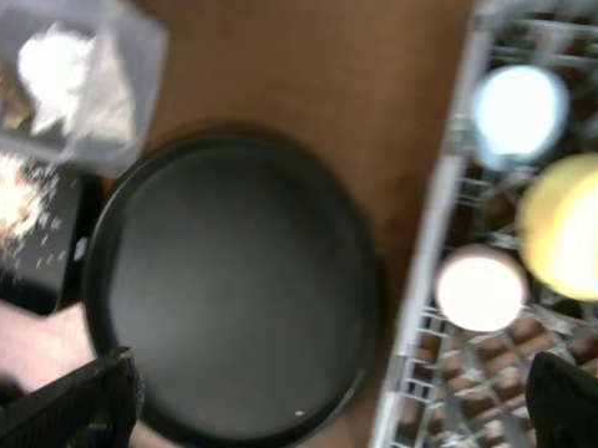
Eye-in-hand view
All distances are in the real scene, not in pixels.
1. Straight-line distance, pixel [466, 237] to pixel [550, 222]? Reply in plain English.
I'd say 10.3 centimetres.
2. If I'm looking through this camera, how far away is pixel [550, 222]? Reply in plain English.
Roughly 28.4 centimetres from the viewpoint.
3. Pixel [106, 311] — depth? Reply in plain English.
I'd say 51.9 centimetres.
